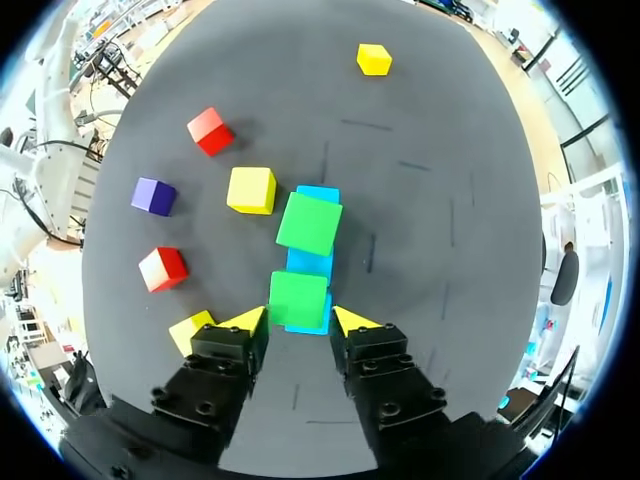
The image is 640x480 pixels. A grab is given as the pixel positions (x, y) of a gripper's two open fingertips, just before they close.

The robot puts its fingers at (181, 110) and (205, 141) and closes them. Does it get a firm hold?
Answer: No

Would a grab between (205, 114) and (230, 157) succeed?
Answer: Yes

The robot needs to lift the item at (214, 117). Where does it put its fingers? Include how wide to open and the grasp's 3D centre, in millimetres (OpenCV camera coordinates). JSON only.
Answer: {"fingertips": [[192, 151], [235, 120]], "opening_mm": 52, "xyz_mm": [-91, -95, 177]}

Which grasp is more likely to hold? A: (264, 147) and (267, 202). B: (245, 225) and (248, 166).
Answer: B

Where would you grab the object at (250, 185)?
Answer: [[238, 230], [270, 161]]

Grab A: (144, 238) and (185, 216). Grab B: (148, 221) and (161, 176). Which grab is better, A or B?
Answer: B

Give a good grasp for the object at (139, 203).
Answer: [[140, 211], [180, 186]]

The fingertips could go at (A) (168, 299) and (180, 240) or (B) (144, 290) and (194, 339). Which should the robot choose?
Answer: A

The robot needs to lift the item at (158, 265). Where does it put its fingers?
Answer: [[146, 249], [193, 297]]

